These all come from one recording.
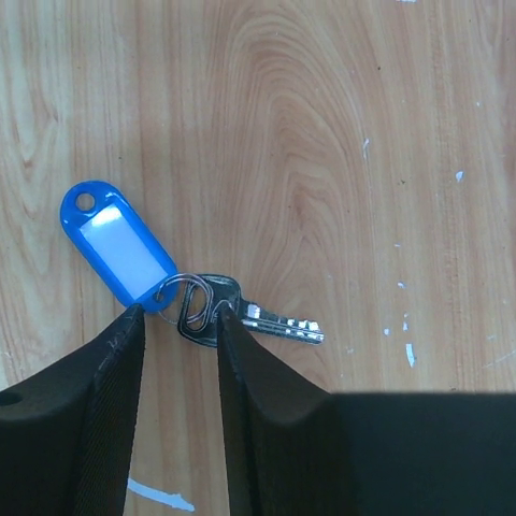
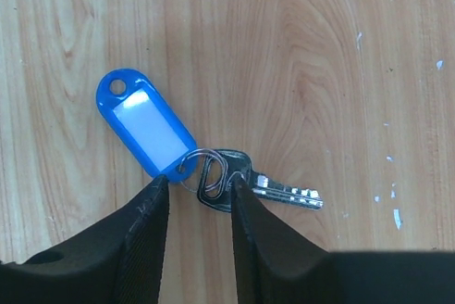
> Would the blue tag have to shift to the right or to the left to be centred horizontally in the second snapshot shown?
right
